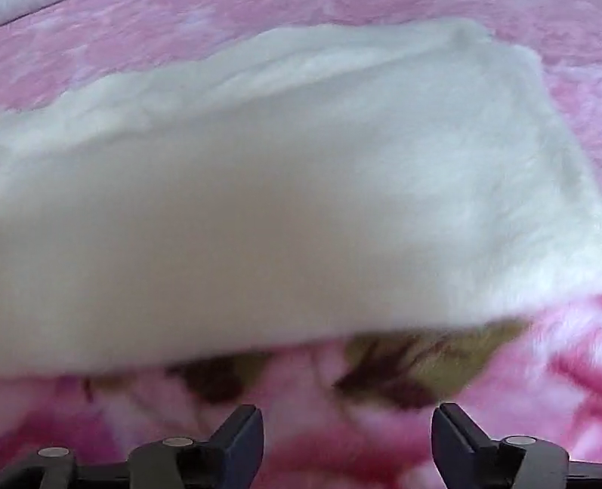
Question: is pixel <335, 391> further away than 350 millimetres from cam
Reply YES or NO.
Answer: NO

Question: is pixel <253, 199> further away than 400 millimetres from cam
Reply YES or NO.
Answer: NO

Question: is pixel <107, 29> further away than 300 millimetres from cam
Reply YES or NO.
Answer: YES

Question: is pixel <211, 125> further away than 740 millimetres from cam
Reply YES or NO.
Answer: NO

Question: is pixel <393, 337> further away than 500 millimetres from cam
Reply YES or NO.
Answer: NO

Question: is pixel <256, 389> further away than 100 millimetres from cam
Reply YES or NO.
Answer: YES

